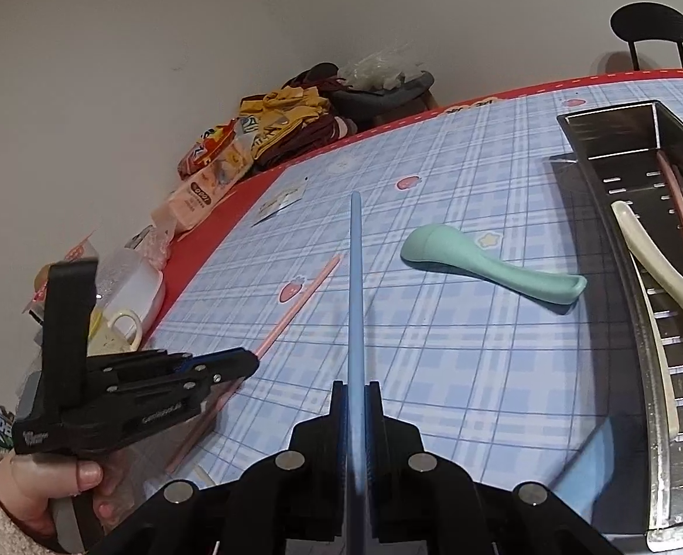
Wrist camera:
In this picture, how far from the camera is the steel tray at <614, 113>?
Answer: roughly 7.8 inches
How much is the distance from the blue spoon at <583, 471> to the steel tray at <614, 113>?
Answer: roughly 10.0 inches
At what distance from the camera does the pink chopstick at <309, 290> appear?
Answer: roughly 12.0 inches
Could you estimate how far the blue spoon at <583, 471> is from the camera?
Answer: roughly 4.0 inches
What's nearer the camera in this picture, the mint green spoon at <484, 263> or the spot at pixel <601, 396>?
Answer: the spot at pixel <601, 396>
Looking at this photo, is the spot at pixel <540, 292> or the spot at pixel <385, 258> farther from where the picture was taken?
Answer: the spot at pixel <385, 258>
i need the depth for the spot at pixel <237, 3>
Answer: roughly 38.8 inches
